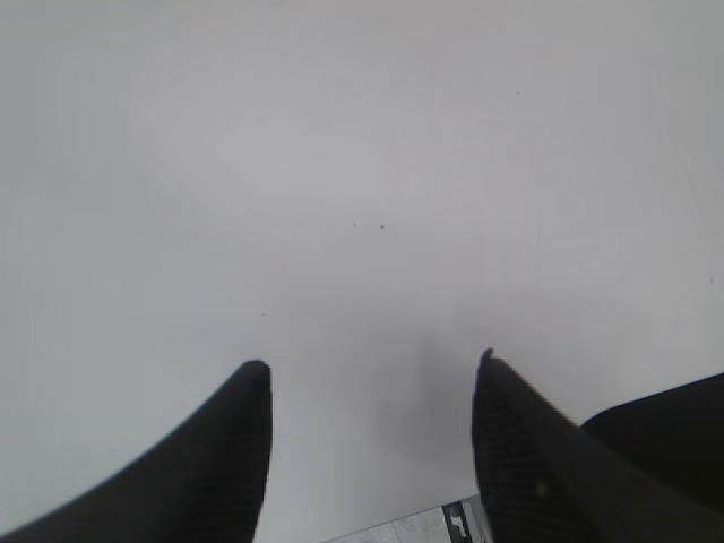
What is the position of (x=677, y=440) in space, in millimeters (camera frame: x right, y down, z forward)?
(168, 100, 299)

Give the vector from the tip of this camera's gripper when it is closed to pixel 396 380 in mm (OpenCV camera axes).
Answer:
(17, 38, 184)

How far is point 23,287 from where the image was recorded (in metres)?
0.31

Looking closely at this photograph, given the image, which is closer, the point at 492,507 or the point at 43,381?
the point at 492,507

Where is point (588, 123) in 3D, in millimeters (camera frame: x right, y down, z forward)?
(119, -68, 295)

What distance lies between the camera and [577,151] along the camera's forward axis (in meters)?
0.30

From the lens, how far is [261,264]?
303 mm

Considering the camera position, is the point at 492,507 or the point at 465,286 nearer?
the point at 492,507

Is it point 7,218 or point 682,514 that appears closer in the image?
point 682,514

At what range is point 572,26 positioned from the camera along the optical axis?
0.29m

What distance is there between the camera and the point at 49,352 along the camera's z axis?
309 mm

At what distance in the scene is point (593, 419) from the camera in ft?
0.99

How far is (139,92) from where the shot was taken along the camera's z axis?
299mm

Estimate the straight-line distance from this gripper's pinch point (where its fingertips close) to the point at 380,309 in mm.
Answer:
183

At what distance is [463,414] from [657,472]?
0.11 meters

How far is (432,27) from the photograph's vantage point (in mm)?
293

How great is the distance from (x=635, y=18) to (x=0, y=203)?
351 millimetres

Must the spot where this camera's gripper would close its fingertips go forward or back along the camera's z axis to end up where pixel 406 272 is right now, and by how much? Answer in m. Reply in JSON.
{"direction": "forward", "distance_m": 0.181}

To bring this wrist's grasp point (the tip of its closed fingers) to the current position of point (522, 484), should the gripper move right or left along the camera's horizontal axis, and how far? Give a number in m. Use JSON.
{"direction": "right", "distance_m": 0.024}

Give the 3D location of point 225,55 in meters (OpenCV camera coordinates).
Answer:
(-0.072, -0.105, 0.297)

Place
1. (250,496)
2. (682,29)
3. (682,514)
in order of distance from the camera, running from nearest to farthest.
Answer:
(682,514) < (250,496) < (682,29)

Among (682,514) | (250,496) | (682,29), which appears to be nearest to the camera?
(682,514)

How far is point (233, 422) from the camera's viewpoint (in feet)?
0.30

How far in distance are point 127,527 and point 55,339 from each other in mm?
284

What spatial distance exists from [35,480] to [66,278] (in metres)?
0.12

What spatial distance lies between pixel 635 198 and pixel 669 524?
264mm

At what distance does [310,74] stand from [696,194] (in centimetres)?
21.3
